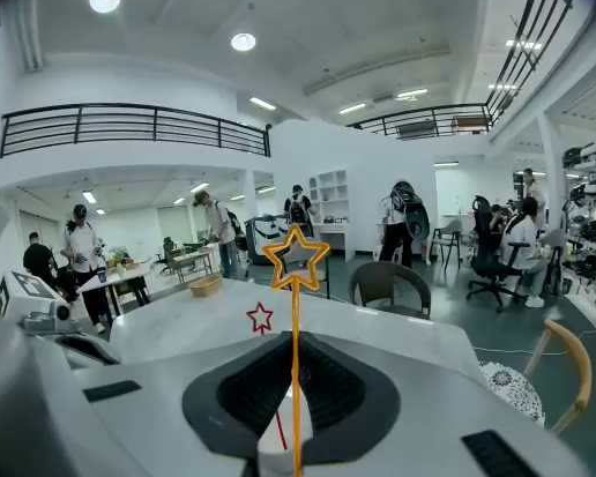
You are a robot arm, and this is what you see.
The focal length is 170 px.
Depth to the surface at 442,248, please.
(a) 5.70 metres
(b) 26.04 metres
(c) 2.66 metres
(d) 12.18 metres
c
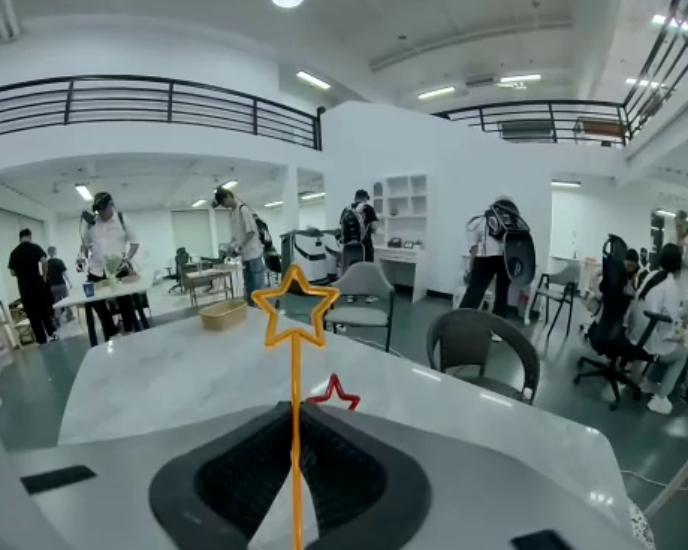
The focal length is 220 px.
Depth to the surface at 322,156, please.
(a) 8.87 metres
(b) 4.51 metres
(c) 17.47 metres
b
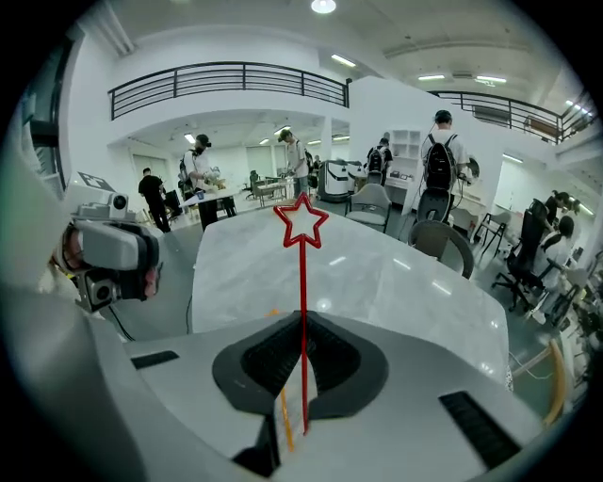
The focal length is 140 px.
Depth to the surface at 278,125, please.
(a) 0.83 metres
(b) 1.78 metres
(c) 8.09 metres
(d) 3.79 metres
d
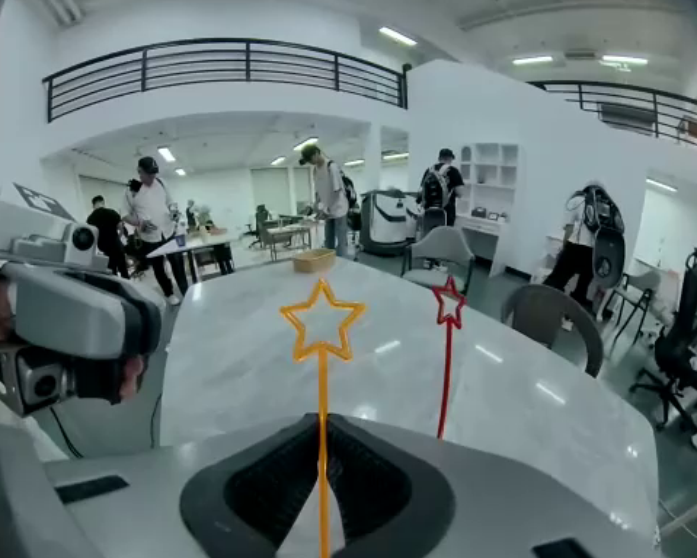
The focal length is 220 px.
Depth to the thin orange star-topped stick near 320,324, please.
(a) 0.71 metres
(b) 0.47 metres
b
